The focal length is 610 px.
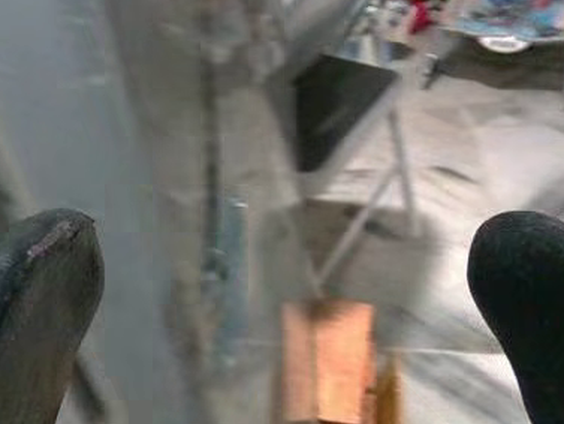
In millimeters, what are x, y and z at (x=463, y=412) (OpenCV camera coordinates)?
(278, 309, 957)

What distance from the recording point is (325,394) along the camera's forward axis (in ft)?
2.582

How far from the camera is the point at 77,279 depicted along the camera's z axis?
0.091 meters

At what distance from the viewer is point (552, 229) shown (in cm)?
8.8

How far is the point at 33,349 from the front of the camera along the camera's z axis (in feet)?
0.242

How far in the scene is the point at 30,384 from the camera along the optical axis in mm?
73

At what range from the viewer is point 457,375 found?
100.9 centimetres

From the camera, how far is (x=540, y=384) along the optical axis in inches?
3.46

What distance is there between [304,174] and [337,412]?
31.1cm

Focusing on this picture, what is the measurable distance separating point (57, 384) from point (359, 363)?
0.770 m

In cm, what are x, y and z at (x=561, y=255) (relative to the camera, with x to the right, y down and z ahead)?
(3.7, 0.6, 8.2)

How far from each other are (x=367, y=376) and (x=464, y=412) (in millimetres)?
227

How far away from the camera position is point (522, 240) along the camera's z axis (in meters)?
0.091

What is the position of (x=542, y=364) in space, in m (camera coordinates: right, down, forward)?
(0.036, 0.021, 0.087)

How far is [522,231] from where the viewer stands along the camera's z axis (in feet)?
0.303
